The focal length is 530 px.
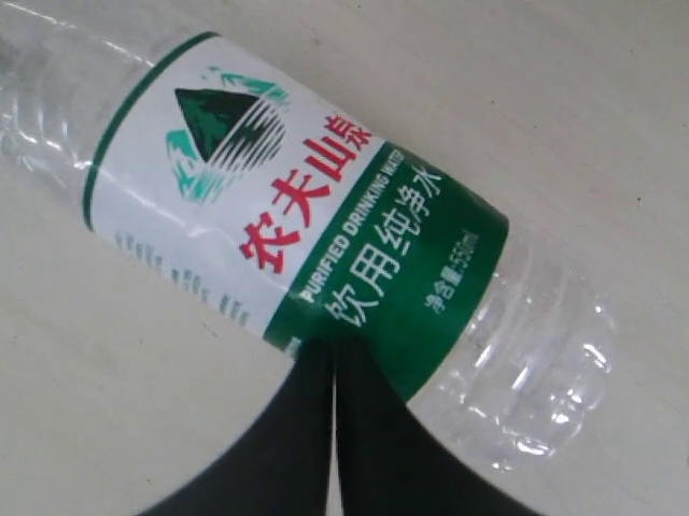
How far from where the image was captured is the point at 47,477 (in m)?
0.19

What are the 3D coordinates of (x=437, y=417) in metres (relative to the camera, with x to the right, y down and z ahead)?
(0.030, 0.058, 0.171)

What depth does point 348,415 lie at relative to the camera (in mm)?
91

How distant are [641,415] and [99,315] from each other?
18.2 centimetres

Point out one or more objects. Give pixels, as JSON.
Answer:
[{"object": "label", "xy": [313, 205]}]

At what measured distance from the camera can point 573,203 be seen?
0.562 ft

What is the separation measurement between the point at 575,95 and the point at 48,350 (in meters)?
0.20

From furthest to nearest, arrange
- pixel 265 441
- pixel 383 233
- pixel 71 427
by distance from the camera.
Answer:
pixel 71 427 → pixel 383 233 → pixel 265 441

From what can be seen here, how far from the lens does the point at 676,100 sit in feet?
0.55

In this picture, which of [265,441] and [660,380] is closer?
[265,441]

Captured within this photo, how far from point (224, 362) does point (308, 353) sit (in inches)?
3.35

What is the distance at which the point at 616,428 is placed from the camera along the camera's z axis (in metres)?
0.17

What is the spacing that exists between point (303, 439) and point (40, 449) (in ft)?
0.53

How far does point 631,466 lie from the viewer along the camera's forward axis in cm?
16.8

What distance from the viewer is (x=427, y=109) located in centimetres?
17.7

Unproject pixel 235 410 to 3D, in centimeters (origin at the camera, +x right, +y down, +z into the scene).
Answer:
(-3.7, 5.9, 18.2)

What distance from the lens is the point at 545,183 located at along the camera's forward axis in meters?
0.17

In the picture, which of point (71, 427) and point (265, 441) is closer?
point (265, 441)
